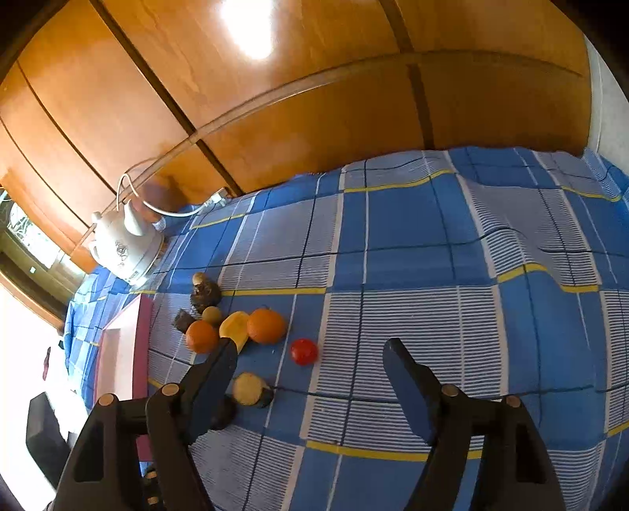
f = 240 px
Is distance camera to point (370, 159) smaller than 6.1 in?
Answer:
No.
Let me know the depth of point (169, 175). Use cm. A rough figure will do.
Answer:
45
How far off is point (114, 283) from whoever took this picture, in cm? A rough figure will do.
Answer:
52
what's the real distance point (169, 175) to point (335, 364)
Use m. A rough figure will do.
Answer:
0.52
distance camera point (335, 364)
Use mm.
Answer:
208
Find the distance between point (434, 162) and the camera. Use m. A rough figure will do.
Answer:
0.28
